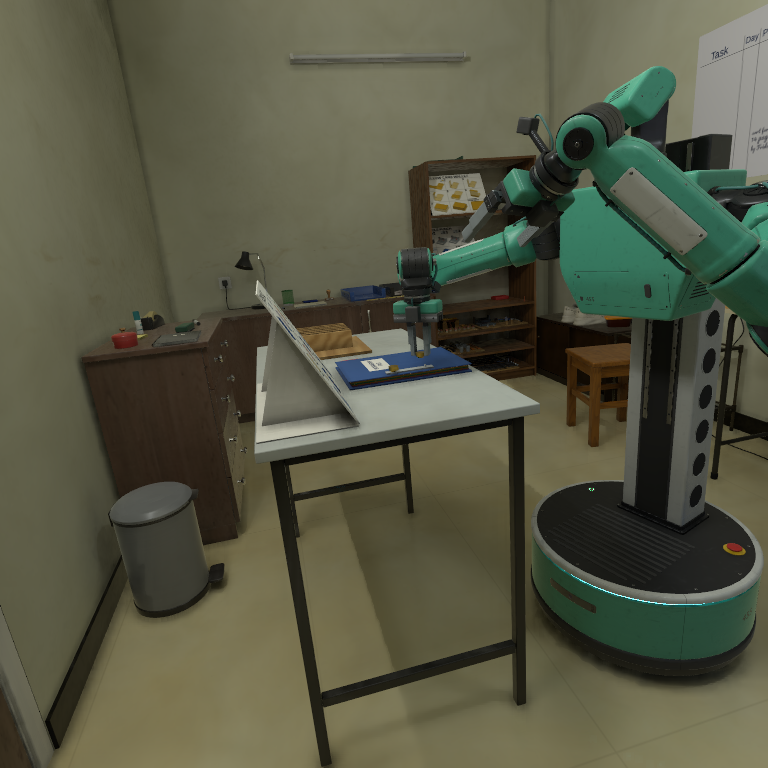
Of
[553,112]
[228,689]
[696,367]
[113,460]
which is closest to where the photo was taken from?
[696,367]

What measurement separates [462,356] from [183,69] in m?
2.63

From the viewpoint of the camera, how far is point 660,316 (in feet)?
3.54

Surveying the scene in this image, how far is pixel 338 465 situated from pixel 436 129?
2567 mm

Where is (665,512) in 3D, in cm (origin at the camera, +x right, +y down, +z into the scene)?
(79.0, 36.1, 137.5)

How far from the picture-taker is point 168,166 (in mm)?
3229

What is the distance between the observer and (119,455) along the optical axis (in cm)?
180.8

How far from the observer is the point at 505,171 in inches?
148.48

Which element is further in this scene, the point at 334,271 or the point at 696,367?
the point at 334,271

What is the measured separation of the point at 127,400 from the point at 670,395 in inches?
68.63

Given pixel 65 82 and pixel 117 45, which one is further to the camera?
pixel 117 45

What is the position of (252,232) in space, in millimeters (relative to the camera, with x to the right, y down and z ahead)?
(-926, -1067, 3453)

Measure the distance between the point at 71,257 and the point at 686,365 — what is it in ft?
6.59

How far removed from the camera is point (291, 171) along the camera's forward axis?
3413mm

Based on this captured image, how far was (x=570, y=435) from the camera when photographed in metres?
2.68

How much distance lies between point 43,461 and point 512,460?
4.100ft

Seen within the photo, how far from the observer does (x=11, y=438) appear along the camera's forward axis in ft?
3.97

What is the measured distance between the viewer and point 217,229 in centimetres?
339.4

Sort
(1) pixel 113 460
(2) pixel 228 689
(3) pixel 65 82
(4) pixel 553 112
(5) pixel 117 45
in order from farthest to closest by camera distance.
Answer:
1. (4) pixel 553 112
2. (5) pixel 117 45
3. (3) pixel 65 82
4. (1) pixel 113 460
5. (2) pixel 228 689

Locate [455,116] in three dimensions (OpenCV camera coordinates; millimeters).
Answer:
(522, -1954, 3580)

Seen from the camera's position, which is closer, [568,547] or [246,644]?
[568,547]

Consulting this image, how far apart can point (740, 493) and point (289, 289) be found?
2920 mm

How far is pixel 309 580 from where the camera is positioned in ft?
5.61
